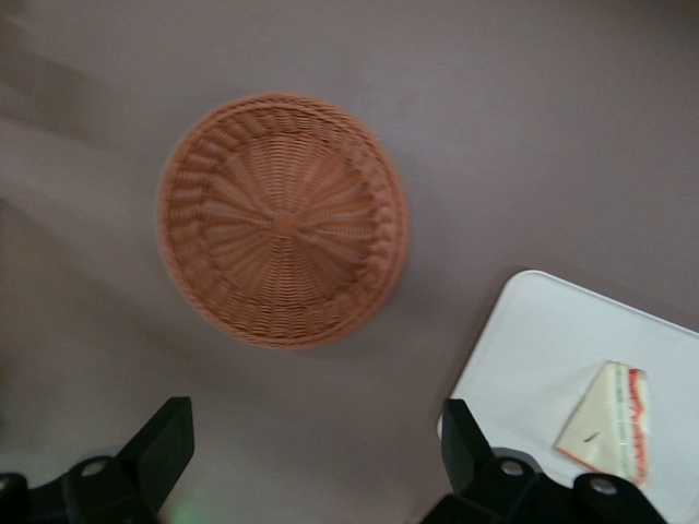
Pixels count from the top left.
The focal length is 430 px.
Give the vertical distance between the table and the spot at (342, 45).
0.000 m
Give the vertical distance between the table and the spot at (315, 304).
0.017 m
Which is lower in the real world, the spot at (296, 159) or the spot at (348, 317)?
The spot at (296, 159)
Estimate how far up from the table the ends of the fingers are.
0.382 m
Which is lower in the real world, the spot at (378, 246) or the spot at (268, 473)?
The spot at (268, 473)
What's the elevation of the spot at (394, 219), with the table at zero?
0.058 m
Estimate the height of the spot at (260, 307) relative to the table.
0.021 m
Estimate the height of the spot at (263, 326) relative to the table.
0.040 m
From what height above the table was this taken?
0.530 m
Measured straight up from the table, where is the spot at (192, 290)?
0.051 m
